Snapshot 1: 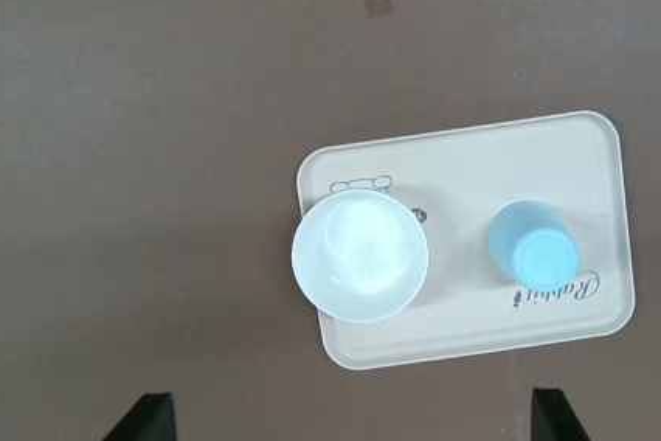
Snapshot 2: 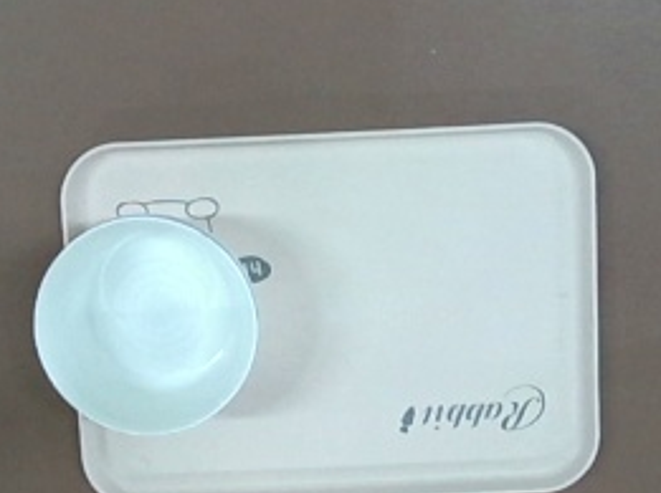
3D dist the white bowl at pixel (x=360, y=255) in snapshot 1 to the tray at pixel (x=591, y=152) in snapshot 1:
0.240 meters
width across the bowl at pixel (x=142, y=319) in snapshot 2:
0.119 meters
